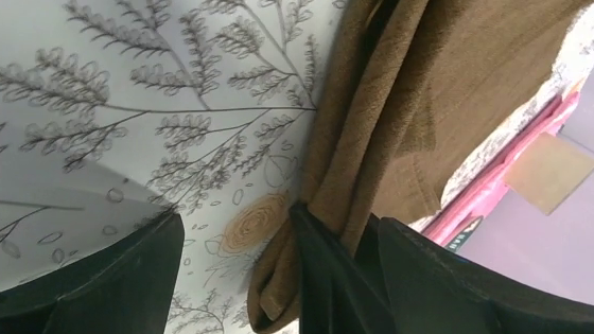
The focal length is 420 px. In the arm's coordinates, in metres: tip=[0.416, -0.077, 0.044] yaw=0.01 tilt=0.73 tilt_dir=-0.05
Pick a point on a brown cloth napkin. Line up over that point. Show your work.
Brown cloth napkin: pixel (461, 42)
Going straight down, the gripper lands at: (235, 181)
Gap right in the image ≈ 0.127 m
Gap up in the image ≈ 0.010 m
Image right, in the arm's axes = (cos(yaw), sin(yaw)) = (cos(0.01), sin(0.01)) = (1.000, 0.010)
Image up, in the arm's axes = (-sin(yaw), cos(yaw)) = (-0.010, 1.000)
Move = gap right × image right + gap up × image up = 0.127 × (1.000, 0.010) + 0.010 × (-0.010, 1.000) = (0.127, 0.011) m
New position = tip + move = (0.416, -0.077) + (0.127, 0.011) = (0.543, -0.066) m
Distance to move = √(0.127² + 0.011²) = 0.127 m
Already lined up (within 0.02 m)? 0.127 ≥ 0.02, so no
